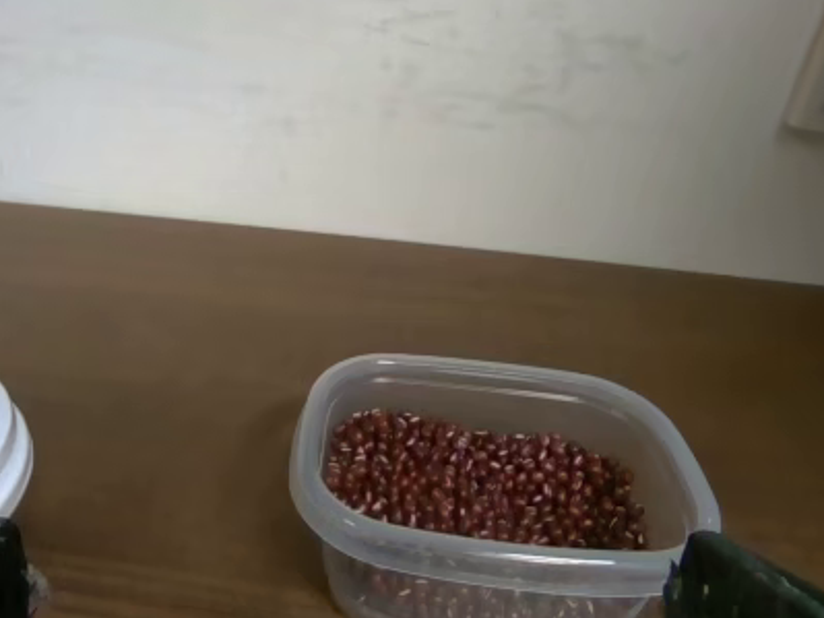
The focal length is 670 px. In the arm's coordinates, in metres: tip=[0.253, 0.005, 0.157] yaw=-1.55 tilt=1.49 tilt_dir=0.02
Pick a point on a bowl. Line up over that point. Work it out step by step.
Bowl: at (426, 583)
Spot straight below the gripper: below the image
Offset right in the image: about 0.033 m
Offset up in the image: about 0.098 m
Image right, in the arm's axes = (cos(yaw), sin(yaw)) = (cos(-1.55), sin(-1.55)) = (0.021, -1.000)
Image up, in the arm's axes = (-sin(yaw), cos(yaw)) = (1.000, 0.021)
Move = offset right * image right + offset up * image up = 0.033 * (0.021, -1.000) + 0.098 * (1.000, 0.021) = (0.099, -0.031) m
Target = tip + move = (0.253, 0.005) + (0.099, -0.031) = (0.352, -0.026) m
Distance to move = sqrt(0.099^2 + (-0.031)^2) = 0.104 m
Already lined up (within 0.02 m)? 0.104 >= 0.02, so no
